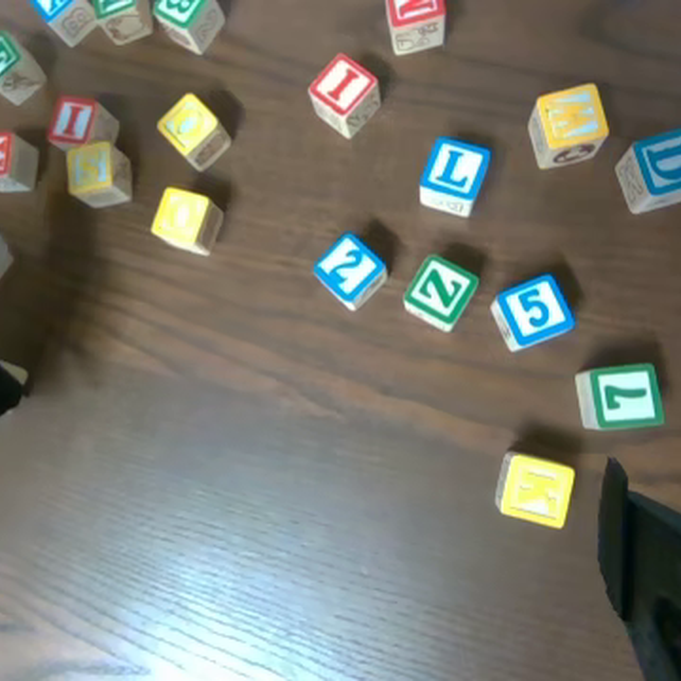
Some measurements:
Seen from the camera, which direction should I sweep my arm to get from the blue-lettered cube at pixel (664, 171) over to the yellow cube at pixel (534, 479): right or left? left
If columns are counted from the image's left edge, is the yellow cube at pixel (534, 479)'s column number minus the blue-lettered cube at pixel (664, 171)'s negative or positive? negative
